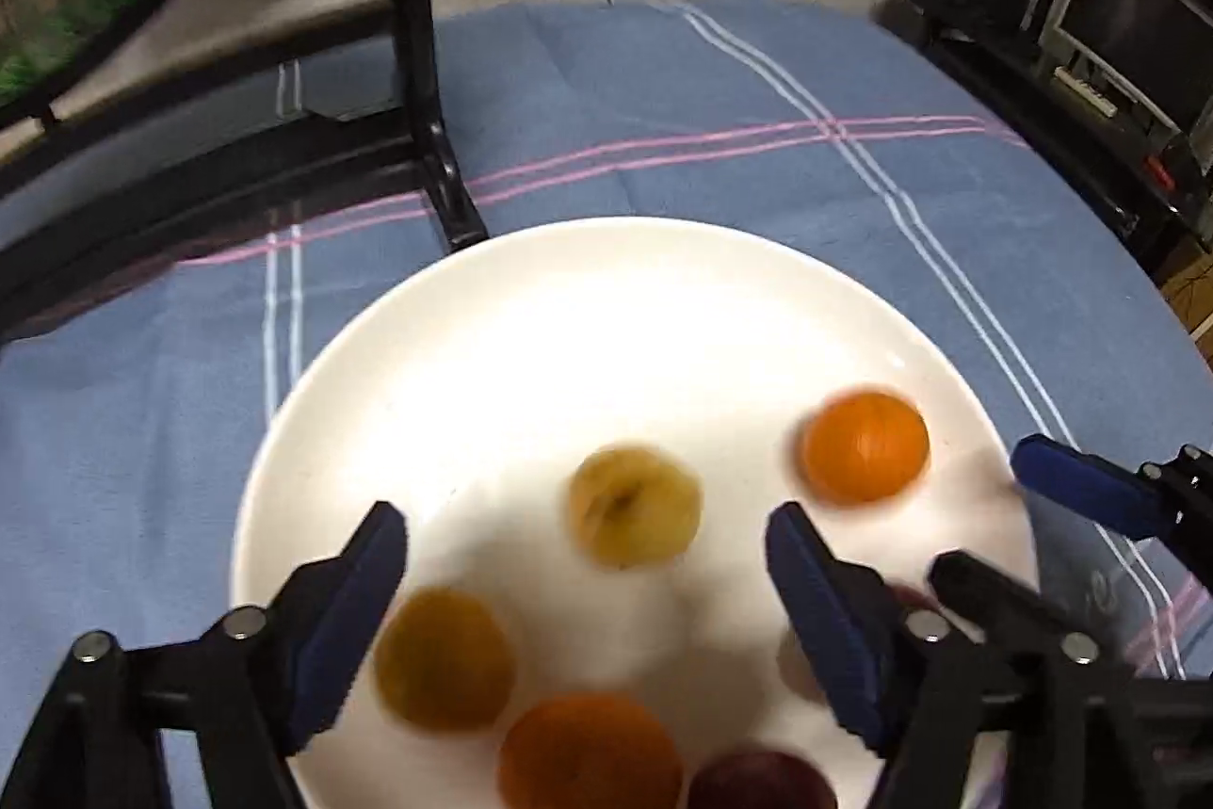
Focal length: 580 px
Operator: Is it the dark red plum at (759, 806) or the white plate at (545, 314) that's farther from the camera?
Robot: The white plate.
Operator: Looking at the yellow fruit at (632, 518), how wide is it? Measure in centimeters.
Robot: Approx. 3.9 cm.
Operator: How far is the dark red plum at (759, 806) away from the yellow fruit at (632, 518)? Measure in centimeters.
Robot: Approx. 8.5 cm.
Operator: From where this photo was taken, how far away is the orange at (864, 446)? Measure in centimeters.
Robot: Approx. 16.5 cm.
